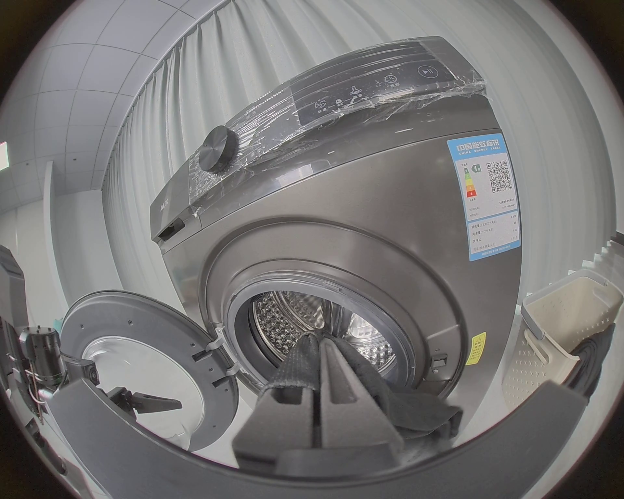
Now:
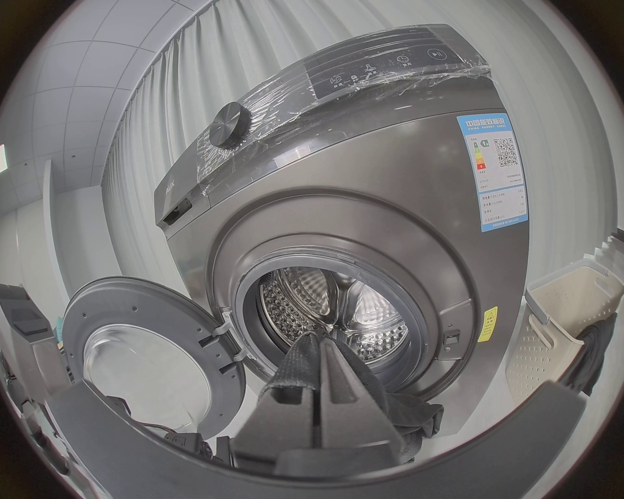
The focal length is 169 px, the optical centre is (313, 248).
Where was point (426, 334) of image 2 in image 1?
[413, 358]
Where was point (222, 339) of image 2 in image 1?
[215, 354]
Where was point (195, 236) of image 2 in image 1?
[188, 255]
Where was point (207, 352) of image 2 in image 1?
[200, 366]
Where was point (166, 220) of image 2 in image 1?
[161, 236]
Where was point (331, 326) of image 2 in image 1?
hidden
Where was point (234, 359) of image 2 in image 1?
[227, 373]
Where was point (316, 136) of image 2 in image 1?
[300, 164]
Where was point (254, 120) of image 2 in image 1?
[242, 145]
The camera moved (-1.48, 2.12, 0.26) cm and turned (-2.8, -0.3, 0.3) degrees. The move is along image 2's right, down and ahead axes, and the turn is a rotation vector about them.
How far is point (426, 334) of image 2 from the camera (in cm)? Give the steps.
In image 1: (413, 358)
Lens distortion: too large to triangulate
Estimated depth: about 17.8 cm
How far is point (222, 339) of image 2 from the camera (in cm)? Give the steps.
In image 1: (215, 354)
Lens distortion: too large to triangulate
Estimated depth: about 29.8 cm
